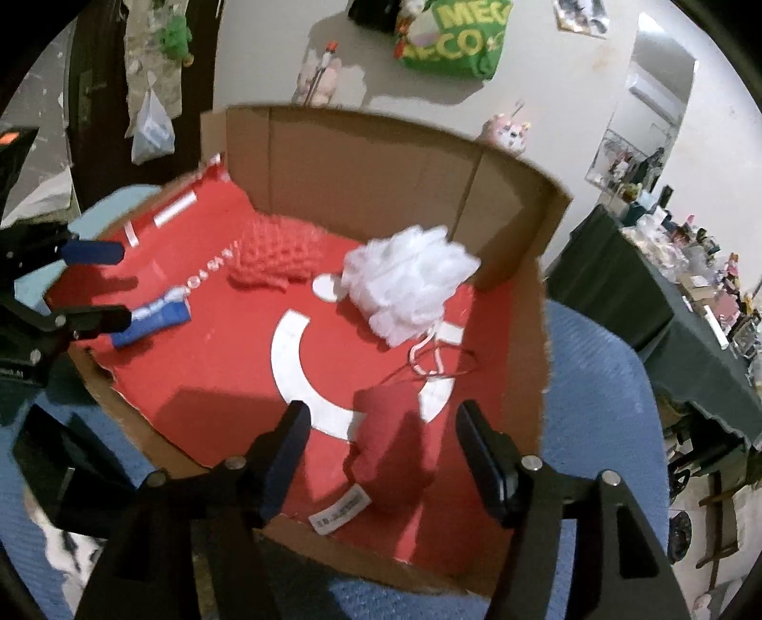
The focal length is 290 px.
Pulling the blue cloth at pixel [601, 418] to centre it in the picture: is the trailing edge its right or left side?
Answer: right
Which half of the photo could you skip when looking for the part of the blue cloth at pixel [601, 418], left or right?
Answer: left
